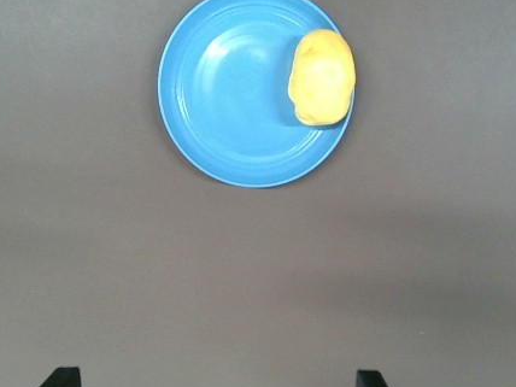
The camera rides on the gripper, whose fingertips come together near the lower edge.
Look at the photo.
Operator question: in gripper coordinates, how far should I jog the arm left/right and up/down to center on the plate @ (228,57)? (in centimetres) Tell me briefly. Go 1.2 cm left and 18.0 cm up.
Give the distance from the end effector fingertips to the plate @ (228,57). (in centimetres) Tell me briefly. 38.8 cm away.
